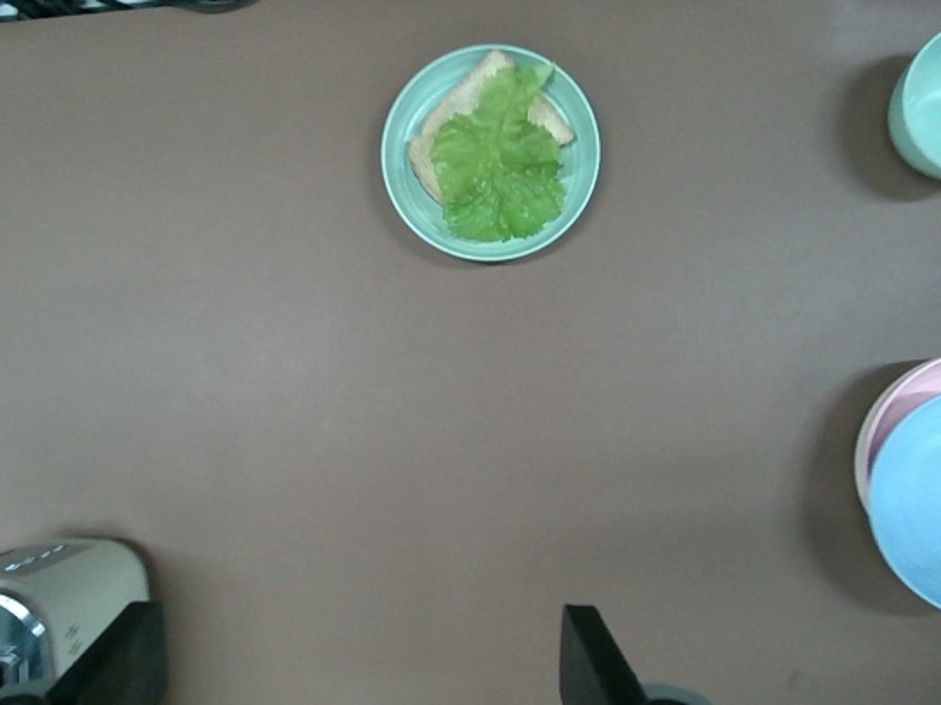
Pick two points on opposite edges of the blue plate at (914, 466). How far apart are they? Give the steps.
Physical size ≈ 15.4 cm
Edge pixels: (912, 412), (912, 589)
Size in the image = 589 − 412 = 177 px
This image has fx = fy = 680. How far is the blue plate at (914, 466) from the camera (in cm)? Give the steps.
Distance = focal length × physical size / size in the image = 680 × 15.4 / 177 = 59.2 cm
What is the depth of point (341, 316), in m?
0.641
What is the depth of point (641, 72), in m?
0.625
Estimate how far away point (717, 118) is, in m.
0.621
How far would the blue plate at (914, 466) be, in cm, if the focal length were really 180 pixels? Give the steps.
Distance = focal length × physical size / size in the image = 180 × 15.4 / 177 = 15.7 cm
